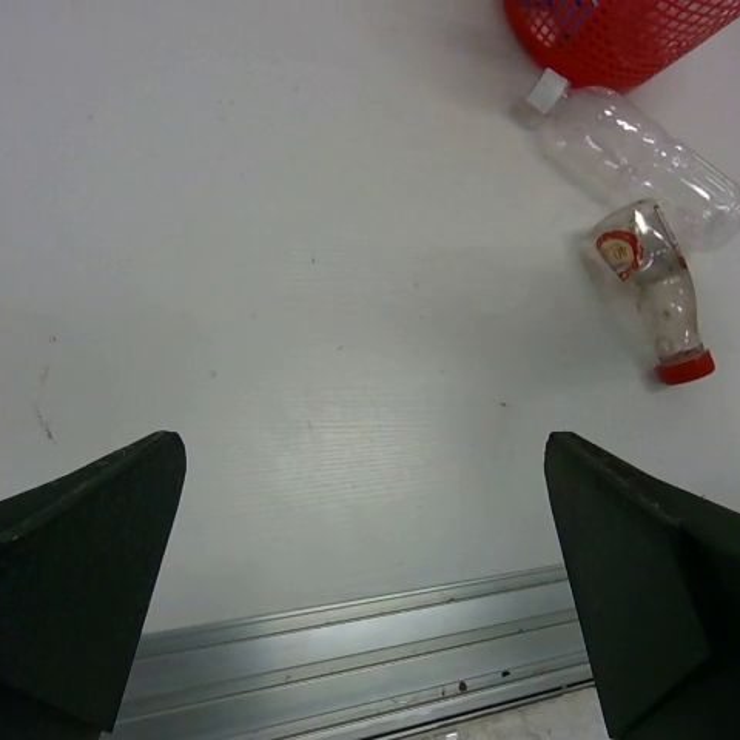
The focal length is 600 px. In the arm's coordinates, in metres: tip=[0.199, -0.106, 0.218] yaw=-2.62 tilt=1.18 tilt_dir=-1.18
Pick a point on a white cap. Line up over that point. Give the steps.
White cap: pixel (552, 85)
Spot straight below the gripper: (256, 504)
Offset right in the picture: about 0.212 m
Offset up in the picture: about 0.334 m
Picture right, in the arm's axes = (cos(yaw), sin(yaw)) = (cos(-2.62), sin(-2.62)) = (-0.867, -0.498)
Picture up, in the arm's axes = (-sin(yaw), cos(yaw)) = (0.498, -0.867)
Move = offset right * picture right + offset up * picture up = 0.212 * (-0.867, -0.498) + 0.334 * (0.498, -0.867) = (-0.017, -0.395) m
New position = tip + move = (0.199, -0.106) + (-0.017, -0.395) = (0.182, -0.501) m
Length of the move = sqrt((-0.017)^2 + (-0.395)^2) = 0.395 m
Already lined up (within 0.02 m)? 0.395 >= 0.02, so no
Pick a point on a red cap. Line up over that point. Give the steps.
Red cap: pixel (685, 370)
Spot straight below the gripper: (256, 504)
Offset right in the picture: about 0.316 m
Offset up in the picture: about 0.106 m
Picture right, in the arm's axes = (cos(yaw), sin(yaw)) = (cos(-2.62), sin(-2.62)) = (-0.867, -0.498)
Picture up, in the arm's axes = (-sin(yaw), cos(yaw)) = (0.498, -0.867)
Move = offset right * picture right + offset up * picture up = 0.316 * (-0.867, -0.498) + 0.106 * (0.498, -0.867) = (-0.221, -0.249) m
New position = tip + move = (0.199, -0.106) + (-0.221, -0.249) = (-0.022, -0.355) m
Length of the move = sqrt((-0.221)^2 + (-0.249)^2) = 0.333 m
Already lined up (within 0.02 m)? 0.333 >= 0.02, so no
